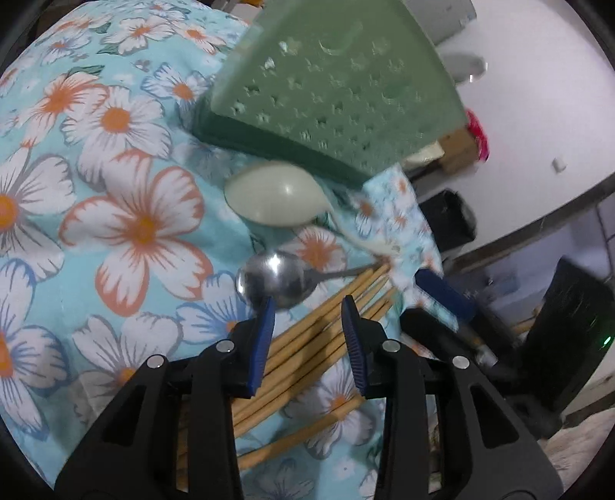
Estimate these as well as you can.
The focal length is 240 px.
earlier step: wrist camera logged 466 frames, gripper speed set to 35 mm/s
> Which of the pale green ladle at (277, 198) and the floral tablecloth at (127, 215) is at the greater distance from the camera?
The pale green ladle.
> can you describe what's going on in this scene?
a black gripper is reaching over a table covered in a blue cloth with white and orange flowers. some wooden sticks or handles and a couple of spoon-like utensils lie on the cloth, with a green container dotted with holes behind them. the background off to the right is pale and out of focus.
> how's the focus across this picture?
the middle of the table is fairly sharp, but the background on the right is blurry.
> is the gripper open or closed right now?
it looks open
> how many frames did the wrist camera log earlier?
it logged 466 frames.
